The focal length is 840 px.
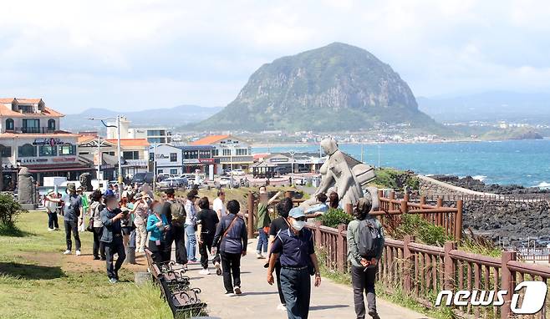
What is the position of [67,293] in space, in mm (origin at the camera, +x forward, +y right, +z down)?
(15070, -3710, 2396)

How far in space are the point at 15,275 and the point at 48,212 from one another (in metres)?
11.6

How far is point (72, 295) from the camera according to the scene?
1491cm

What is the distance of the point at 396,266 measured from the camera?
13.8 metres

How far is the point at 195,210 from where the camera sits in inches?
723

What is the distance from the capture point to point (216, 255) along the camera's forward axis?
55.9ft

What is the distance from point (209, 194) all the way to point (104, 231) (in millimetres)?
58126

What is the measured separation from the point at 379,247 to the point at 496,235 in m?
44.2

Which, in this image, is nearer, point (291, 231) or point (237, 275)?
point (291, 231)

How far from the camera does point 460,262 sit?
39.3 ft

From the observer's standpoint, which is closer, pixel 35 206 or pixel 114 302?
pixel 114 302

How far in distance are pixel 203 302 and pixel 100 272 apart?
6.11 meters

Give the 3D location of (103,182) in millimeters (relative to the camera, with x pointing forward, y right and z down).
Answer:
(63406, -12908, 1727)

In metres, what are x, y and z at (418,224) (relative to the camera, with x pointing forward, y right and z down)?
(17.12, 2.91, 1.31)

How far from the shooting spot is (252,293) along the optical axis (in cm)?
1453

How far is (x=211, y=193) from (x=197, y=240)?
191 ft

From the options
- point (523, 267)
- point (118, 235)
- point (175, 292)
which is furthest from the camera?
point (118, 235)

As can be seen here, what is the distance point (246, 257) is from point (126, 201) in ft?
13.0

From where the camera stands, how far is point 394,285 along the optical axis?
13914 mm

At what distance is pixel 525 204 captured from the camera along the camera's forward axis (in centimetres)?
7638

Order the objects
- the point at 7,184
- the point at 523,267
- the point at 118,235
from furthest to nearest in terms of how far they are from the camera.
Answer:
the point at 7,184, the point at 118,235, the point at 523,267

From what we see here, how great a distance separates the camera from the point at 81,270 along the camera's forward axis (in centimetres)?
1794

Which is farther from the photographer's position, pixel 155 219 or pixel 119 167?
pixel 119 167
